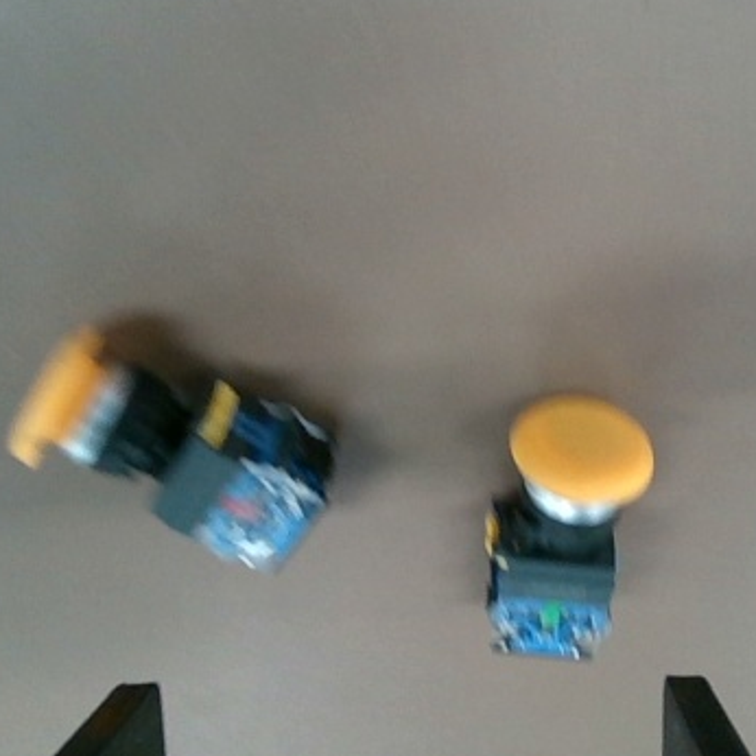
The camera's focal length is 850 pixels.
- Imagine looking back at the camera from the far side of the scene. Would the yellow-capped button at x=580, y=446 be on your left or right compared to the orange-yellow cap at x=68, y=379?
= left
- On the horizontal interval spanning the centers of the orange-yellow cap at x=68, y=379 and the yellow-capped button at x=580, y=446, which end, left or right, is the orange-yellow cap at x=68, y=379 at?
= left
